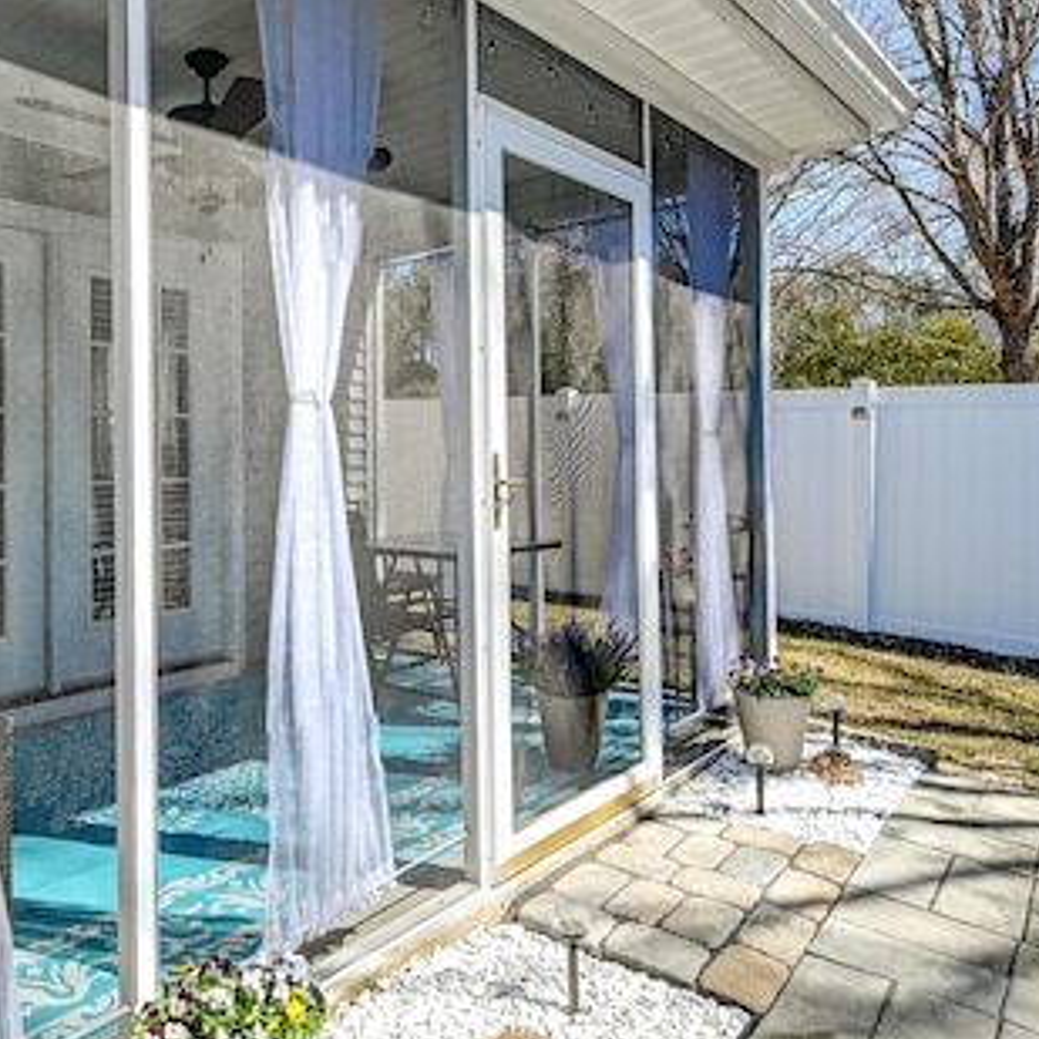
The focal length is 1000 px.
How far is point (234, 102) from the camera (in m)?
2.281
